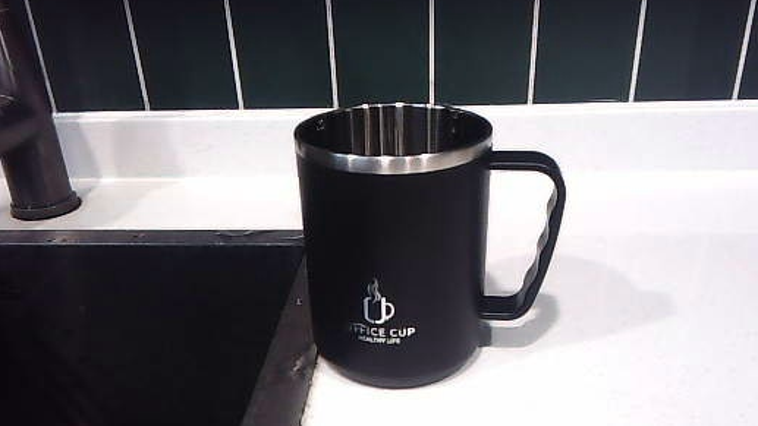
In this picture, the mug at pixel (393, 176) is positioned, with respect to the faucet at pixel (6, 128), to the right.
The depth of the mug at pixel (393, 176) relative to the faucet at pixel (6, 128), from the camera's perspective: closer.
